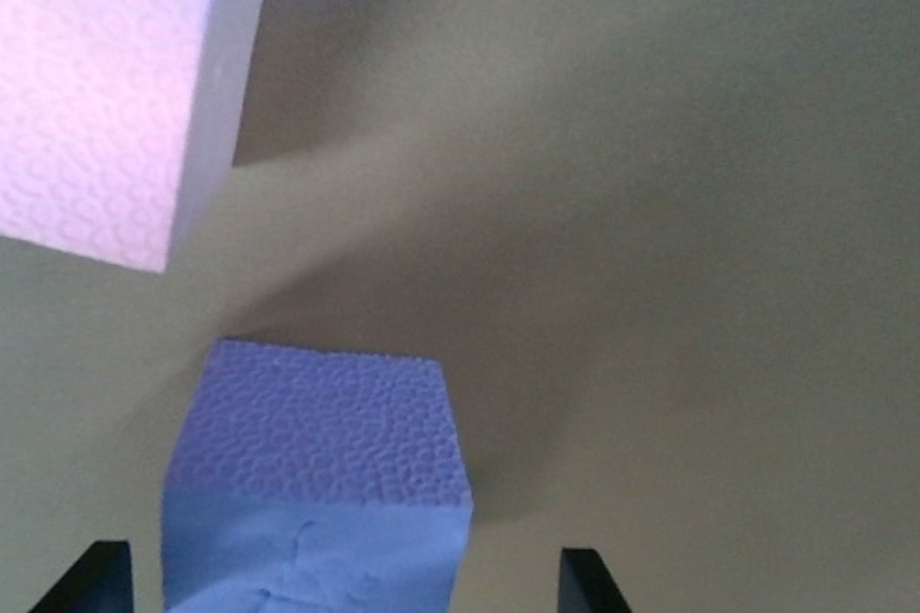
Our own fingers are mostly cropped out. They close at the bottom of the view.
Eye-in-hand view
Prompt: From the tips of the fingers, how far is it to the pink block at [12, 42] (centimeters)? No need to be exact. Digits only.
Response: 13

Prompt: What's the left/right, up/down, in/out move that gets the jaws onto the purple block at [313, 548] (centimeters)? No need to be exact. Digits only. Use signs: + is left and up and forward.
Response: [0, 2, -2]

